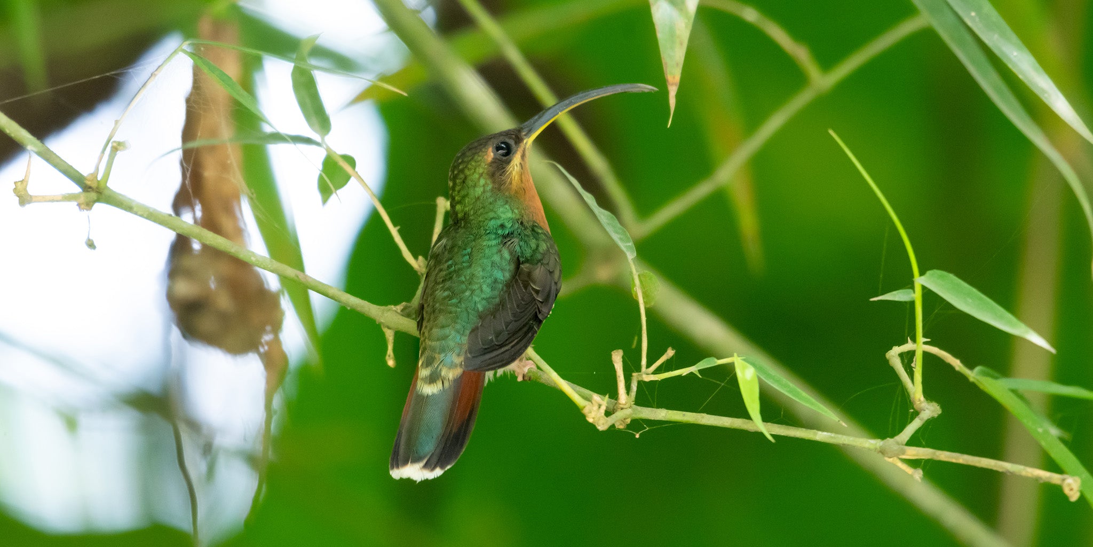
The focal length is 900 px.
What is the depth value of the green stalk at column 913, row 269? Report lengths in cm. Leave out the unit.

18.4

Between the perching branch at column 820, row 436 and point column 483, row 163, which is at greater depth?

point column 483, row 163

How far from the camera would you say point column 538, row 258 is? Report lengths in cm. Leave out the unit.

23.5

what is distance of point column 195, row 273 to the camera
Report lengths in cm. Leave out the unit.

27.5

